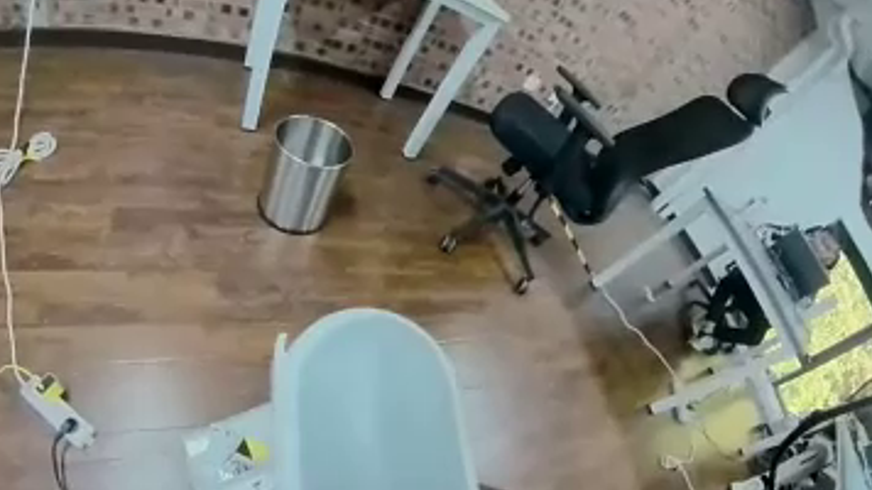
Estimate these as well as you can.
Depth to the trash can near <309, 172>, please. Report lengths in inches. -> 38.1 in.
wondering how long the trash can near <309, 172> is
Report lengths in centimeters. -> Somewhere around 37.1 cm.
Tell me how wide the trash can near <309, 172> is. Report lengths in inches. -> About 8.0 in across.
